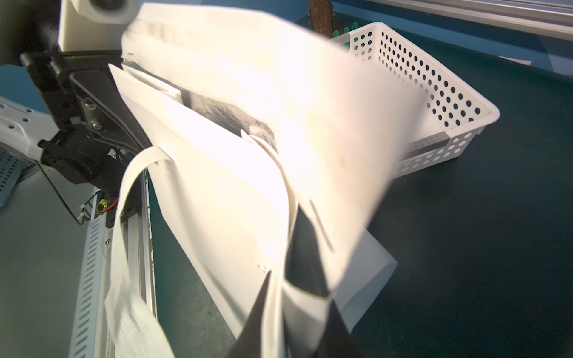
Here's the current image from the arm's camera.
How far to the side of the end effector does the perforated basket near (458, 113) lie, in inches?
9.5 in to the right
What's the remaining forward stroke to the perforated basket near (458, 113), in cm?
22.8 cm
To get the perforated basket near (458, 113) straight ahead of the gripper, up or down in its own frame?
up
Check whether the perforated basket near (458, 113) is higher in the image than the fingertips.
yes
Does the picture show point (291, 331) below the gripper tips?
yes
